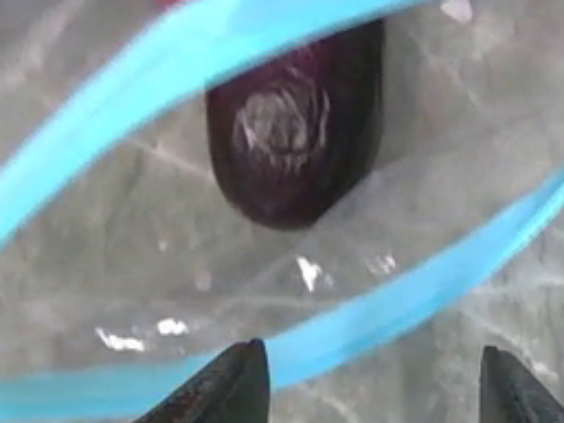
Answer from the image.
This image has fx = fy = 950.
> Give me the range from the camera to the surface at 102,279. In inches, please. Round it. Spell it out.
eleven inches
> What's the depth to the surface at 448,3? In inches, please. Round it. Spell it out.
eleven inches
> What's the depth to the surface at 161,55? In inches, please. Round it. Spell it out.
five inches
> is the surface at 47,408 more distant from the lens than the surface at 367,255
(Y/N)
N
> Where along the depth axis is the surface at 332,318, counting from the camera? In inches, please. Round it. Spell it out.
eight inches
